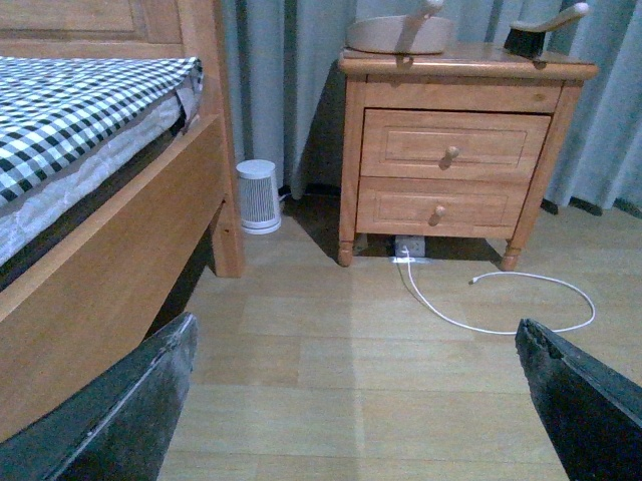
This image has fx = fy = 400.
The left/right gap between the gripper fingers and the checked cloth at pixel (63, 105) measures 0.264 m to the left.
